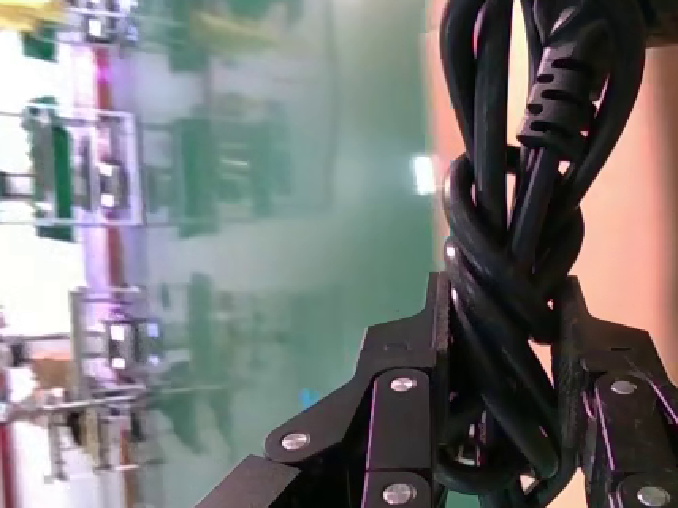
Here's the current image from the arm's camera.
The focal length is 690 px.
Compute the depth of point 569,56 in camera coordinates. (Unit: inches)
5.4 in

Compute the depth of point 411,499 in camera coordinates. (Unit: inches)
3.7 in

Compute the depth of point 656,106 in camera coordinates. (Unit: inches)
9.0 in

Compute the depth of point 559,285 in camera coordinates. (Unit: inches)
5.9 in

